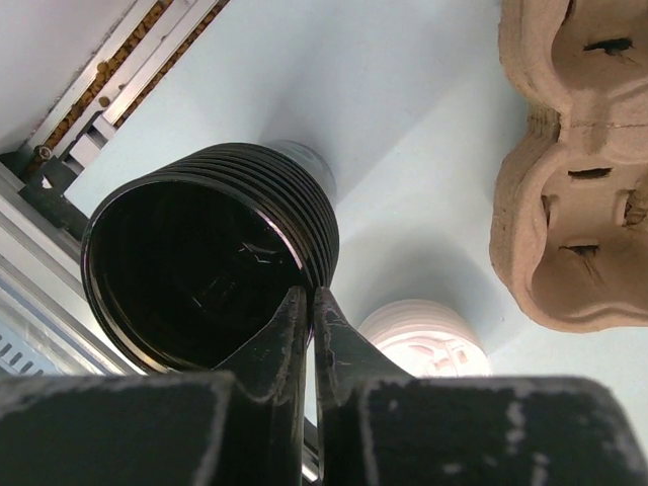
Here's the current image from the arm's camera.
The spot at [370, 279] is more remote from the camera than the black ribbed cup at [208, 274] by 0.12 m.
From the spot at [82, 360] to the black ribbed cup at [208, 274] it is 0.23 m.
Checking the spot at [269, 327] against the spot at [82, 360], the farther from the camera turns out to be the spot at [82, 360].
The camera sees the spot at [630, 289] at a depth of 0.23 m.
Looking through the camera, the spot at [388, 37] is about 0.26 m away.
